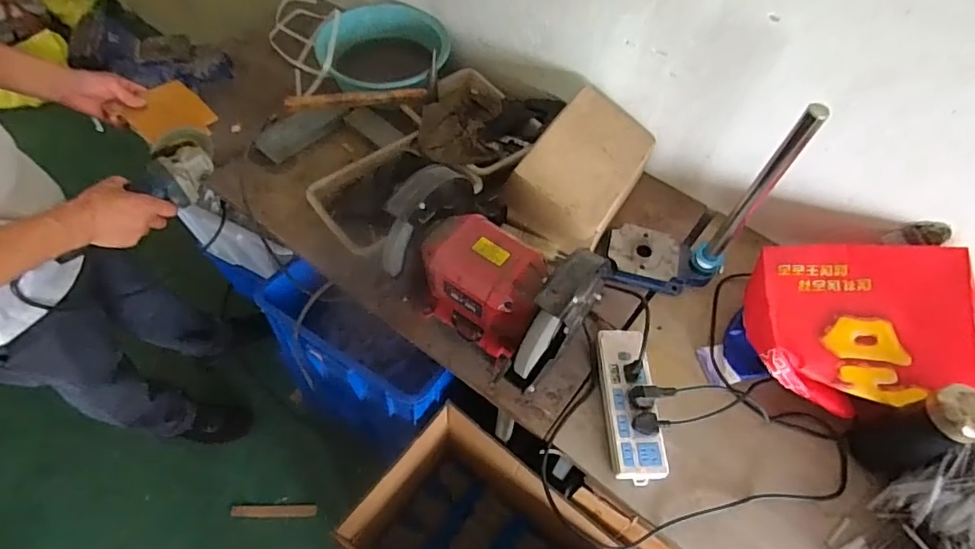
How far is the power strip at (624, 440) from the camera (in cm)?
83.8
